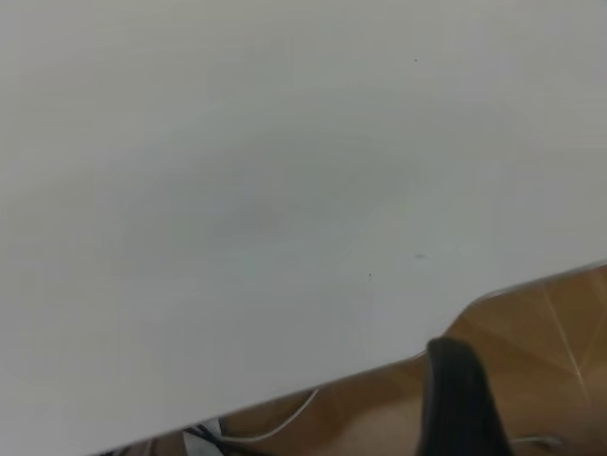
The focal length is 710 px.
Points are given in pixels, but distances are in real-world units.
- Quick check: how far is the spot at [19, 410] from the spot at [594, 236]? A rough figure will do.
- The vector from the spot at [19, 410] to the spot at [594, 236] has a length of 37 cm.
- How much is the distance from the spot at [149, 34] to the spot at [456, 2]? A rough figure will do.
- Straight-line distance, the spot at [149, 34] to the spot at [456, 2]: 22 cm.
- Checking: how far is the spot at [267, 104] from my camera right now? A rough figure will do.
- The spot at [267, 104] appears at a camera distance of 49 cm.
